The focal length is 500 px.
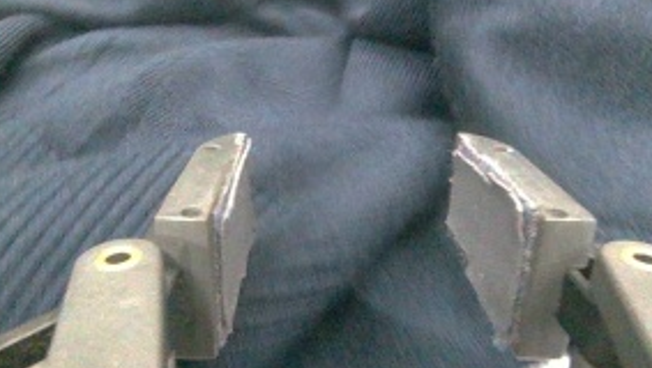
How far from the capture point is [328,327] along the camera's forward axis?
0.12 m

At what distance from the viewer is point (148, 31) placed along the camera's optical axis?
0.20m

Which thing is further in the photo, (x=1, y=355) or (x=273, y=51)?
(x=273, y=51)

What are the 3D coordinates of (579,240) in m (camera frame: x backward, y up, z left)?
(-0.073, -0.008, -0.036)

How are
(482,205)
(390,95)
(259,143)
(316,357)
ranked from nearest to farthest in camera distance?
(482,205) → (316,357) → (259,143) → (390,95)

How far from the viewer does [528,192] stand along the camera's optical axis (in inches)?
3.12

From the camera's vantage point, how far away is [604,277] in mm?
66

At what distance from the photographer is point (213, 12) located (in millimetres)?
208

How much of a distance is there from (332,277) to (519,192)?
1.88 inches

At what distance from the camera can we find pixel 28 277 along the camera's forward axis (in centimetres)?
9.6

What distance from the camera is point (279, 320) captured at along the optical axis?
10.4 cm

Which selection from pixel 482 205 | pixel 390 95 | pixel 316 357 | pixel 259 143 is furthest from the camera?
pixel 390 95

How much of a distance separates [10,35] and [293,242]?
0.491 ft

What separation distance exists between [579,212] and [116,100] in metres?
0.14

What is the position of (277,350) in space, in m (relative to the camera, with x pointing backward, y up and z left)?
(-0.104, -0.034, 0.010)

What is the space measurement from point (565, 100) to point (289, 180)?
90 millimetres

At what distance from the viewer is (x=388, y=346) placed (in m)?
0.11

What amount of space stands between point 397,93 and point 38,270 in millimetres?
123

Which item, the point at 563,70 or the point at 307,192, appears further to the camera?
the point at 563,70

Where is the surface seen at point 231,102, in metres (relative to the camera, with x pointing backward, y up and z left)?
(-0.168, 0.028, 0.032)

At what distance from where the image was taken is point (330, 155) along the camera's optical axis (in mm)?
143

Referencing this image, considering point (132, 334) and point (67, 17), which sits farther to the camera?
point (67, 17)
